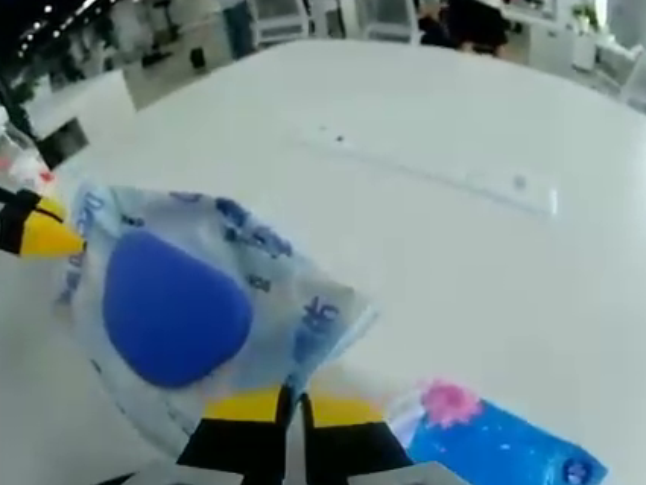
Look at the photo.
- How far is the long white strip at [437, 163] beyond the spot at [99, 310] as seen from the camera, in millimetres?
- 129 millimetres
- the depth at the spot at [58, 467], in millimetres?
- 115 millimetres
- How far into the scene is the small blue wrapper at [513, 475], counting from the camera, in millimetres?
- 103 millimetres
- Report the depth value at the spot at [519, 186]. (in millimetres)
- 264 millimetres
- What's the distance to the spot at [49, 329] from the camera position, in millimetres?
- 196 millimetres
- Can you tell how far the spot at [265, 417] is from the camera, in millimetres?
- 82 millimetres
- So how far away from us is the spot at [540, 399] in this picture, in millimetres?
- 135 millimetres
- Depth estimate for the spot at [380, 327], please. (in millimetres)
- 184 millimetres
